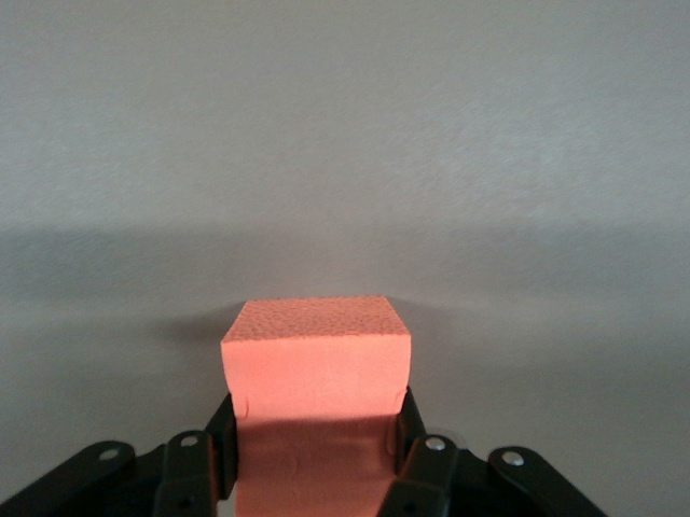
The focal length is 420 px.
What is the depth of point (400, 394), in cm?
13.5
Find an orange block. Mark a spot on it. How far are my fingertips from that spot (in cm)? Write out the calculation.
Where the fingertips would meet: pixel (322, 420), depth ≈ 16.4 cm
Orange block: pixel (317, 366), depth ≈ 13.0 cm
Forward = object depth - fingertip depth = 13.0 - 16.4 = -3.4 cm
Right of the fingertips ≈ 0.1 cm
Down from the fingertips ≈ -3.0 cm
Straight-line distance = √(forward² + right² + down²) = √((-3.4)² + 0.1² + (-3.0)²) = 4.5 cm
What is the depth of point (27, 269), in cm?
17.0
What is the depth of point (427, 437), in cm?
11.8
